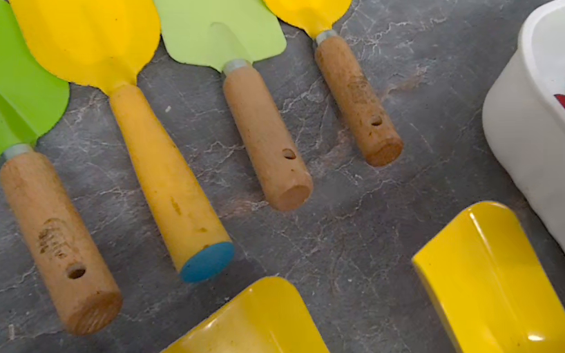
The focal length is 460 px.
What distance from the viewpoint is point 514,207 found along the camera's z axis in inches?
10.68

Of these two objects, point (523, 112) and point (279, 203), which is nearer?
point (279, 203)

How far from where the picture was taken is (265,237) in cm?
23.5

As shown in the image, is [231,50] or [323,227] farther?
[231,50]

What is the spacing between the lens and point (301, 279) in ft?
0.75

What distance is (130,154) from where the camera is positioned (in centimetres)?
22.5

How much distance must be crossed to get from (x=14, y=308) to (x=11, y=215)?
40 millimetres

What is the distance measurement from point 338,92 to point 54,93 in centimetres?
14.9

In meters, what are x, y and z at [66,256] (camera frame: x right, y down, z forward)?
(-0.082, 0.028, 0.183)

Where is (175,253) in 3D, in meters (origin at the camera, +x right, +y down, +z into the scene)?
(-0.043, 0.030, 0.195)

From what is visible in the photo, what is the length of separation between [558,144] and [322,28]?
0.492 feet

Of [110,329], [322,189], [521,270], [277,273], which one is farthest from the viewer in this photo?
[322,189]

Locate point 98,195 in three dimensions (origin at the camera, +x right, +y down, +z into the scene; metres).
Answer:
(-0.088, 0.008, 0.229)

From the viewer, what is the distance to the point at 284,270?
0.23 meters

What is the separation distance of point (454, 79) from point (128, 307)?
0.784 feet

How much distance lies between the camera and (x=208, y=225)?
0.20 metres

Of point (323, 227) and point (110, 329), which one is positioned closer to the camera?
point (110, 329)

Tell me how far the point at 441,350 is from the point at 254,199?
0.12m

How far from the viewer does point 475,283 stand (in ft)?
0.58

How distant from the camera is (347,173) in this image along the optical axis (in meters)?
0.26

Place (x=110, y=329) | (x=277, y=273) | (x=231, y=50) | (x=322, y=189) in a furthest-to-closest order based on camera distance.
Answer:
1. (x=231, y=50)
2. (x=322, y=189)
3. (x=277, y=273)
4. (x=110, y=329)

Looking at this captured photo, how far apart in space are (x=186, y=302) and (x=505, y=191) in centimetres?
19.5

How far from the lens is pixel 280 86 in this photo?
0.28 metres
